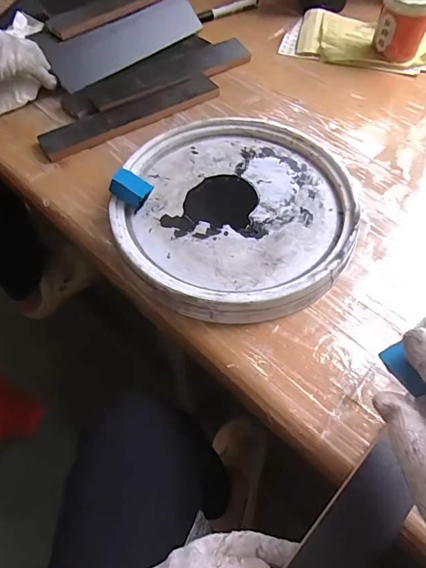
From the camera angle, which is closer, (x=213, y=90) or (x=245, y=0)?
(x=213, y=90)

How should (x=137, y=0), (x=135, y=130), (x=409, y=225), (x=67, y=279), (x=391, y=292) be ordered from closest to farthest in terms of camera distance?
(x=391, y=292)
(x=409, y=225)
(x=135, y=130)
(x=137, y=0)
(x=67, y=279)

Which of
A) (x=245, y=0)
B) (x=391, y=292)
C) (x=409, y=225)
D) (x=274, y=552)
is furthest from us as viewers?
(x=245, y=0)

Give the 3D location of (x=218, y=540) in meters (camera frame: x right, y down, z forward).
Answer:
(0.004, 0.221, 0.334)

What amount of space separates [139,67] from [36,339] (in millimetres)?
961

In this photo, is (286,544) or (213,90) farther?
(213,90)

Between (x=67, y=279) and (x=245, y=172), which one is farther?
(x=67, y=279)

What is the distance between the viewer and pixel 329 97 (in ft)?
2.151

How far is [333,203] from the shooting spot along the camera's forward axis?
0.492 meters

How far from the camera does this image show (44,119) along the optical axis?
0.618m

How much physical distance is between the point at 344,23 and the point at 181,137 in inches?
17.76

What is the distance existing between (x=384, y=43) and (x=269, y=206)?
1.428 feet

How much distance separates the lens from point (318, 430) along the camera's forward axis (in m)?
0.366

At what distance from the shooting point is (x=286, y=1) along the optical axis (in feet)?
2.776

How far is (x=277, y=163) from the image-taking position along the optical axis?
0.533 m

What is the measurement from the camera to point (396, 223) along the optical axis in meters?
0.502

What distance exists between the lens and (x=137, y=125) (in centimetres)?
60.8

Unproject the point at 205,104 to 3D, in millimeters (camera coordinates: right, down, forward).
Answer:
(-12, -284, 635)

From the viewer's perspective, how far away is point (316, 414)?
14.72 inches

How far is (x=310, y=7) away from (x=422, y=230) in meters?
0.547

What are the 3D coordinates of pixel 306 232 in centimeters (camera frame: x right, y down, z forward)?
(11.0, -6.0, 46.8)

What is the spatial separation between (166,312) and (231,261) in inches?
3.65

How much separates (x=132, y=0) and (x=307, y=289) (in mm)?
658
